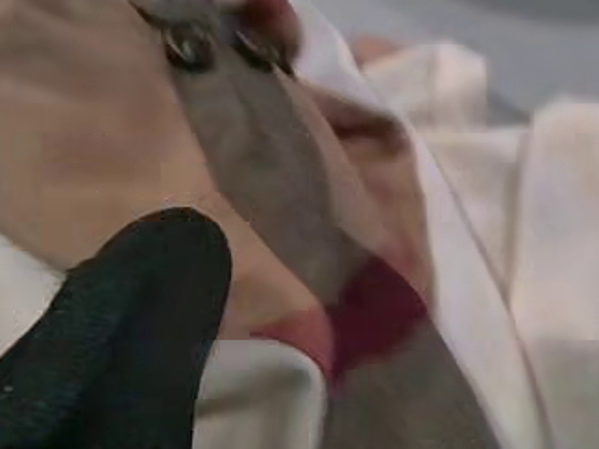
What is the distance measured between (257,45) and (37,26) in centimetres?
4.4

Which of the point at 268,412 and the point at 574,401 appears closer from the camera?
the point at 268,412

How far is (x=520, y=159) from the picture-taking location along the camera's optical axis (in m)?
0.163

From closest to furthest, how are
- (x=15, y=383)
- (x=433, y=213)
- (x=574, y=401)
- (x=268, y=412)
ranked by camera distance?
(x=15, y=383) → (x=268, y=412) → (x=574, y=401) → (x=433, y=213)

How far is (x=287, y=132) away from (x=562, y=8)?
115 millimetres

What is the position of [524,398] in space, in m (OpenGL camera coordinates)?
(0.040, -0.031, -0.131)

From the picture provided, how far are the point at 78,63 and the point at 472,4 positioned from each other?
137 millimetres

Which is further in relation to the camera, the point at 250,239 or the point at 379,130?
the point at 379,130

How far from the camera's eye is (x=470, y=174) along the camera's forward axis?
16.7cm

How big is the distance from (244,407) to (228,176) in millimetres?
42

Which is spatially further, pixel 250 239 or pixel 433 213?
pixel 433 213

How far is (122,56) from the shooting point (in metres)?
0.144

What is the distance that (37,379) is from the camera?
0.066 metres

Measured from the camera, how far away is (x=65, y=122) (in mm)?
133

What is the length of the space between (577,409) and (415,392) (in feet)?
0.111

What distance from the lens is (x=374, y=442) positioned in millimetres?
110

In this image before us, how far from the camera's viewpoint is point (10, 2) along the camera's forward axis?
0.457 ft

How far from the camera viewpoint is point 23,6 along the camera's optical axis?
0.140 m

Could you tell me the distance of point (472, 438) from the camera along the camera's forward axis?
112 millimetres

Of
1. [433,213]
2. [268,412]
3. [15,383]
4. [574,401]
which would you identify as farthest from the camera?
[433,213]

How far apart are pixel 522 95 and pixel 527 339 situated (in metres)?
0.086

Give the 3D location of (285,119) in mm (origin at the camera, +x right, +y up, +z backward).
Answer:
(-3, 20, -147)

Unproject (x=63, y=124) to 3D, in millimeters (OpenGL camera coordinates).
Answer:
(-40, 17, -133)
